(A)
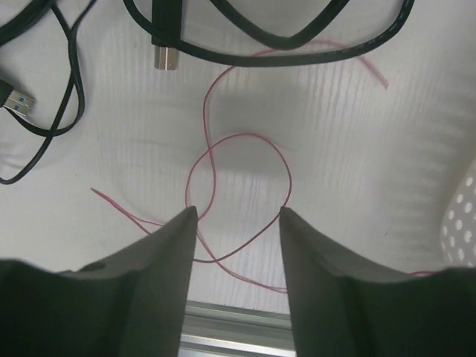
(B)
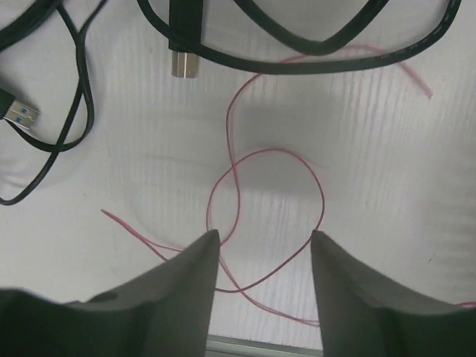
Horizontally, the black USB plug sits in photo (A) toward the left.
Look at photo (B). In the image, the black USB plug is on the left.
